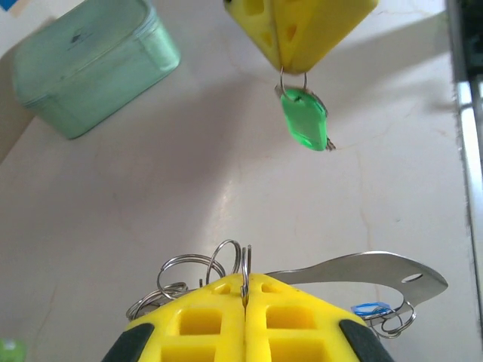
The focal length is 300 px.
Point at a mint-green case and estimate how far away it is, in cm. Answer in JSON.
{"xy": [103, 53], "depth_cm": 43.9}
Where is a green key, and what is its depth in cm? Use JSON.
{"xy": [306, 112], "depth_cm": 13.2}
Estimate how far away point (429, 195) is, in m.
0.268
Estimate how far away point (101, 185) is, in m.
0.419
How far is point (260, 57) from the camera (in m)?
0.449
